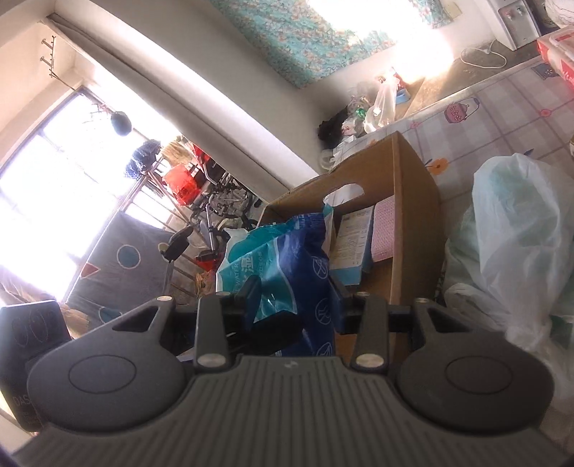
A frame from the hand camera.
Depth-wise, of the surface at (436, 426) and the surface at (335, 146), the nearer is the surface at (436, 426).
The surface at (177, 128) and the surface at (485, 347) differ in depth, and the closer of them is the surface at (485, 347).
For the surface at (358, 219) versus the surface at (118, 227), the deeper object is the surface at (118, 227).
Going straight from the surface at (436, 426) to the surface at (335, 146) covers 1.83 m.
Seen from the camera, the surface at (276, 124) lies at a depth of 1.60 m.
